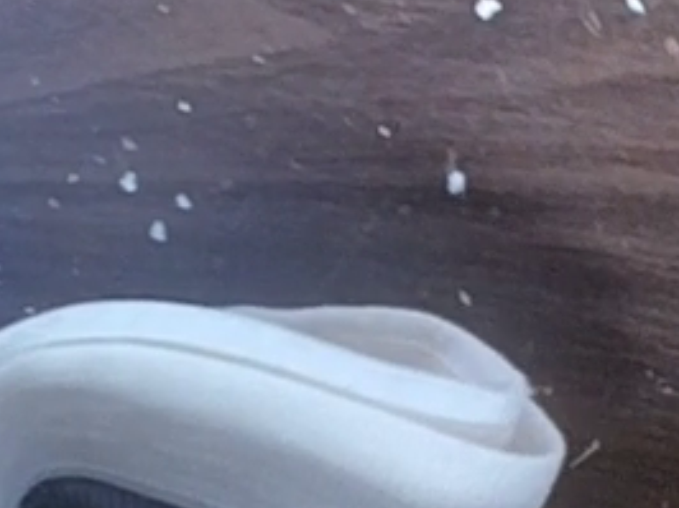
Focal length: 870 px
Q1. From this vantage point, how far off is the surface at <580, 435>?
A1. 10.8cm

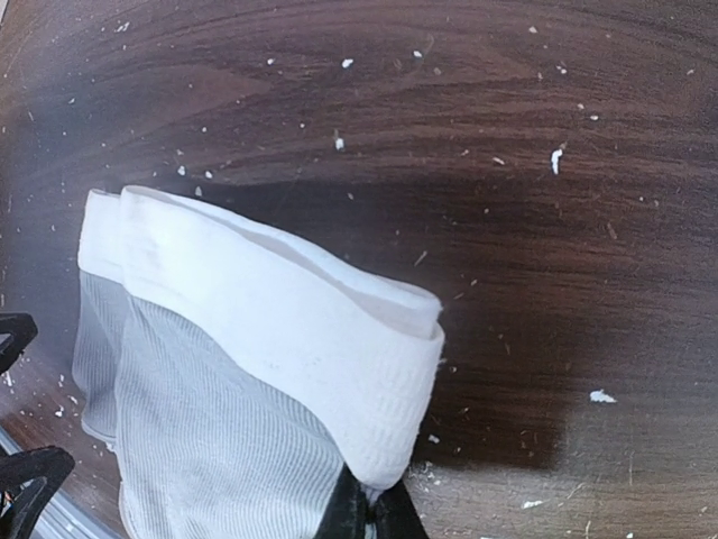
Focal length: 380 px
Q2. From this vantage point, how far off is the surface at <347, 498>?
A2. 7.0cm

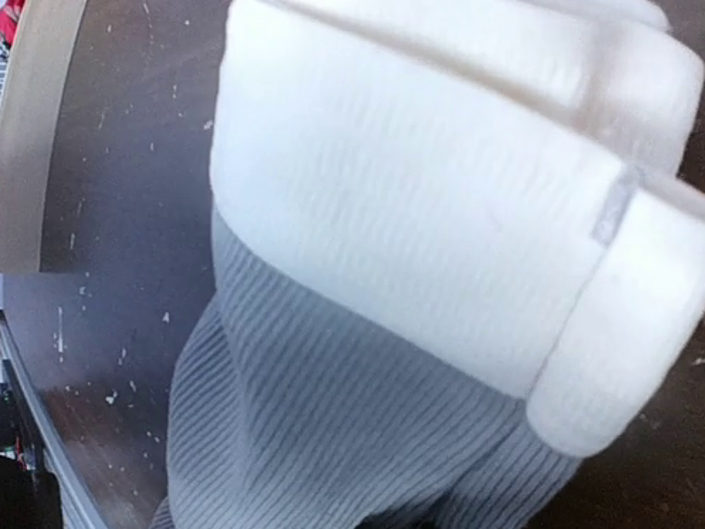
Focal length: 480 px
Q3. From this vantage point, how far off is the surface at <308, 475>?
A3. 8.8cm

